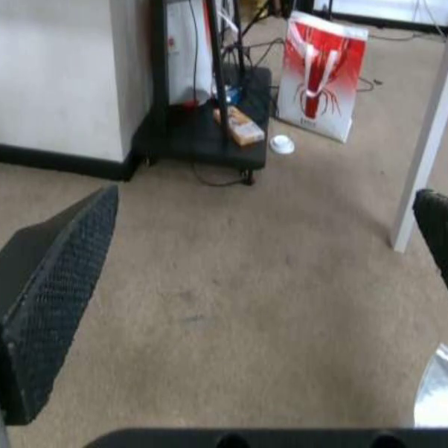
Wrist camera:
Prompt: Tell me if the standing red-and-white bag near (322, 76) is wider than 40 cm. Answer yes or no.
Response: no

